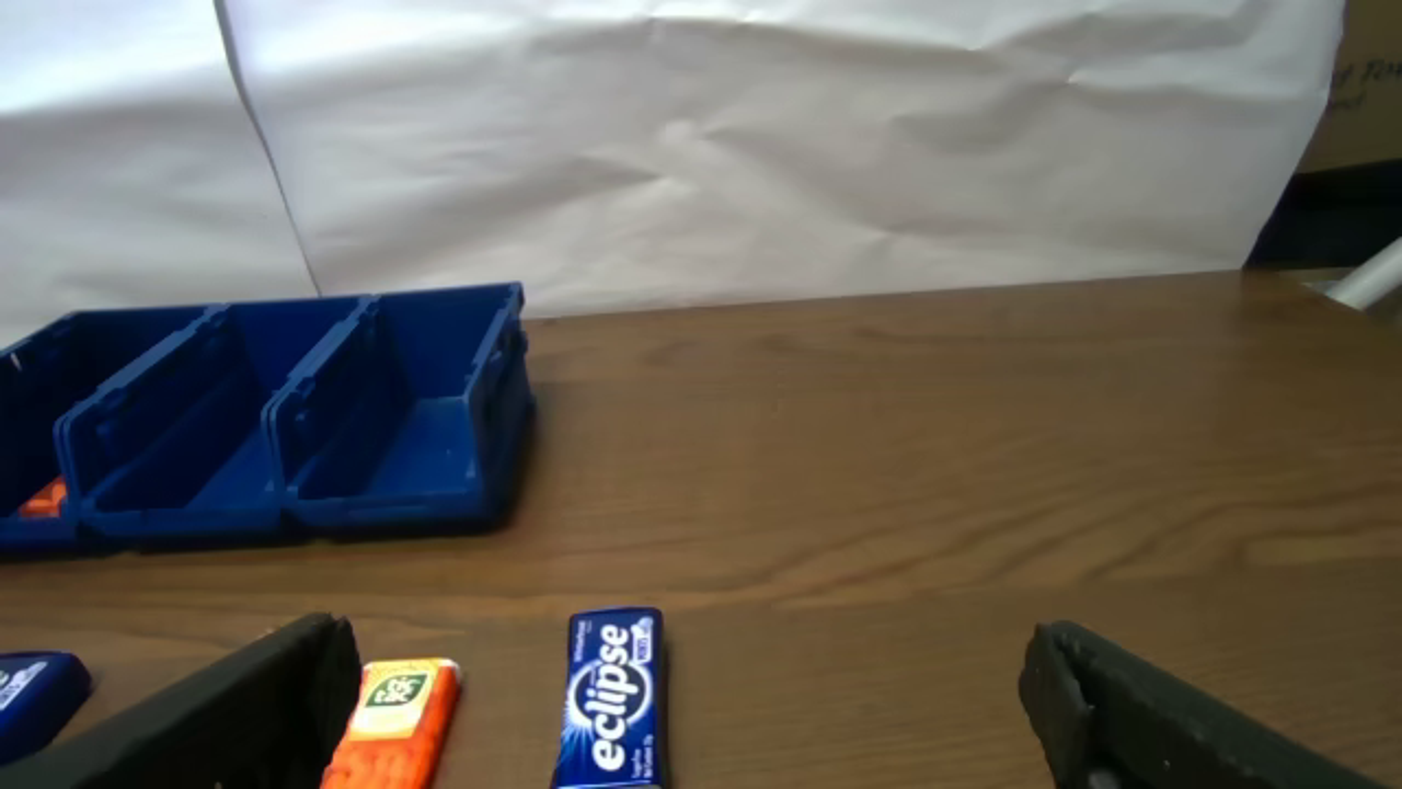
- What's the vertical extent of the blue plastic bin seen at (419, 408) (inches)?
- I'd say 3.3 in.
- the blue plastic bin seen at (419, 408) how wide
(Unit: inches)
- Close to 5.7 in.
